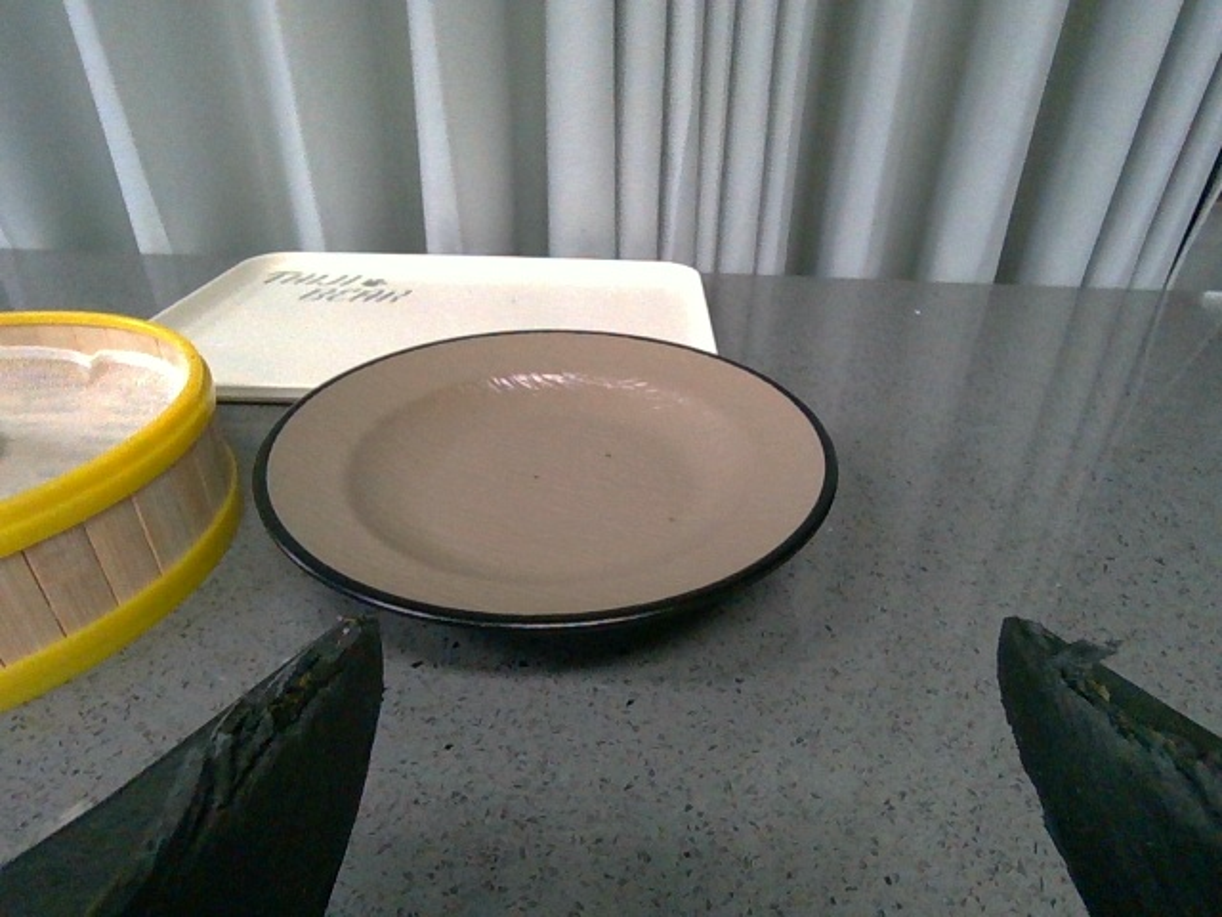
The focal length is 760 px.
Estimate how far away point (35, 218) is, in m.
0.710
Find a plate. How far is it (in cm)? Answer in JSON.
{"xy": [545, 469], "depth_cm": 33.9}
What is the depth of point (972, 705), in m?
0.251
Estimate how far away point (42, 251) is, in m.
0.727
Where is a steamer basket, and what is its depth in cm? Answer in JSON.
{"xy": [86, 480], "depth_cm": 23.9}
